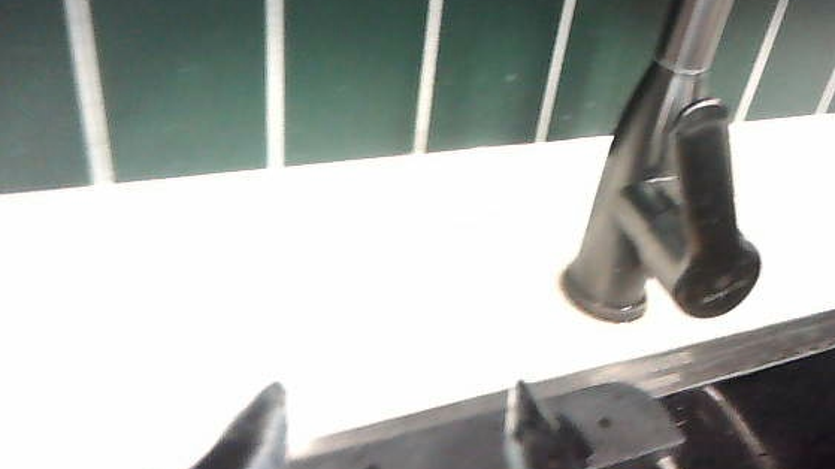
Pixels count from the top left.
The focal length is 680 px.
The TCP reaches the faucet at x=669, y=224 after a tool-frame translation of 10 cm right, 10 cm down and 18 cm forward.
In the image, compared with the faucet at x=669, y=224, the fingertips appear lower.
